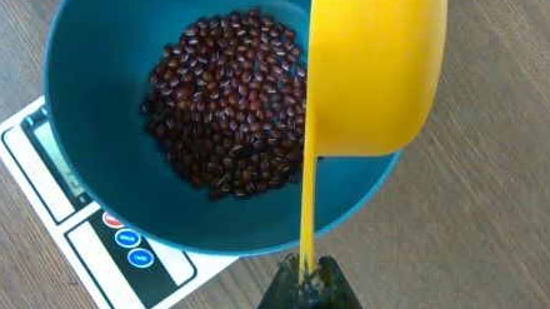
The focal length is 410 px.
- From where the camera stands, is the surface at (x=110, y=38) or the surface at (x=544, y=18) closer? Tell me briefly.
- Looks like the surface at (x=110, y=38).
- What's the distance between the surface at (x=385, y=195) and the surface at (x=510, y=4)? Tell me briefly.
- About 19 centimetres apart.
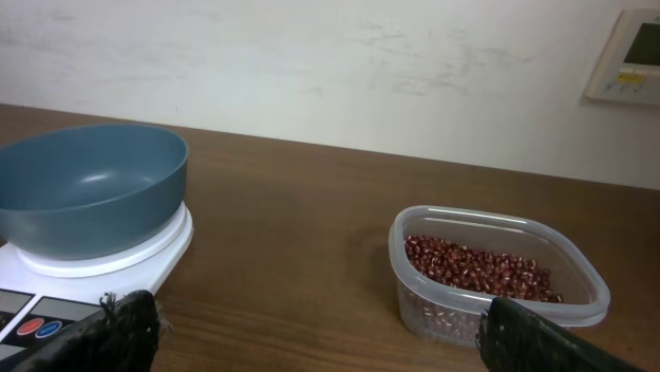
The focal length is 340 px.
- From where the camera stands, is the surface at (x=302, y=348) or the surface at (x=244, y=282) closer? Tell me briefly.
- Looks like the surface at (x=302, y=348).
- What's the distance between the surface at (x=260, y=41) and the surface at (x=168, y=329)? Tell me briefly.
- About 45 centimetres apart.
